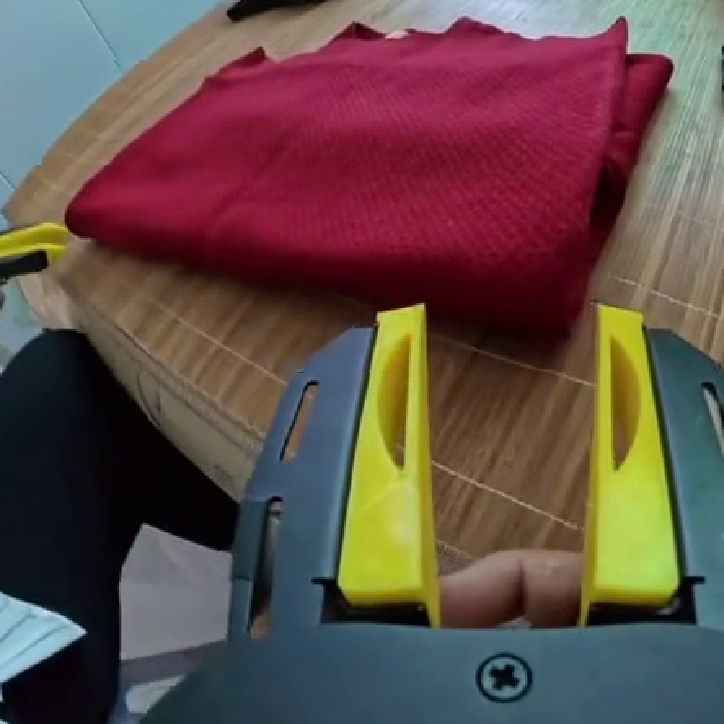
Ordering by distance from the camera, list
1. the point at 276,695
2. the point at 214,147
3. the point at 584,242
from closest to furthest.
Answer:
the point at 276,695
the point at 584,242
the point at 214,147

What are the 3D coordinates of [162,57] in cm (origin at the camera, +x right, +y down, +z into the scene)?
(-63.1, -81.6, 109.4)

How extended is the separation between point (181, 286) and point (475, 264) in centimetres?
31.3

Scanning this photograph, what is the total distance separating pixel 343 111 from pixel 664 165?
1.038ft

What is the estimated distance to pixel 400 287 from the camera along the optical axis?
307 mm

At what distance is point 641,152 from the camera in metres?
0.322

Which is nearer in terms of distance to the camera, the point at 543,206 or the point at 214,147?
the point at 543,206

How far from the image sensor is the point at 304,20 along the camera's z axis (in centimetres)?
83.4

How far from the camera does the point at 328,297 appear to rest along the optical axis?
359mm

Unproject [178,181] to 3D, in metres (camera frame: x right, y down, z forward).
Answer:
(-0.225, -0.200, 0.503)

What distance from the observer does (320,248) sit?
34.2 cm

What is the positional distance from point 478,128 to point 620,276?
6.82 inches

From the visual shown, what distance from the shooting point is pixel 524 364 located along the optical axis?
27.4 centimetres

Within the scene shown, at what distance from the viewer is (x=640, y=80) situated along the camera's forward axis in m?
0.325

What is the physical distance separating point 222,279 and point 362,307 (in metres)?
0.165

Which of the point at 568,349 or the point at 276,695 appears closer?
the point at 276,695

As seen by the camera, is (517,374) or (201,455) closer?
(517,374)

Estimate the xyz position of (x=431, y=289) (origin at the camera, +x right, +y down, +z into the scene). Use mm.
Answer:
(45, -48, 294)

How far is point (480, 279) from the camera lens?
270 mm

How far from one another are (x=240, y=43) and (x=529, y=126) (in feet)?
2.976

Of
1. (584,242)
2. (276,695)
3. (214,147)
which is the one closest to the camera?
(276,695)

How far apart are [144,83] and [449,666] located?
1.381 meters

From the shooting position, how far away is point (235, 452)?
35.3cm
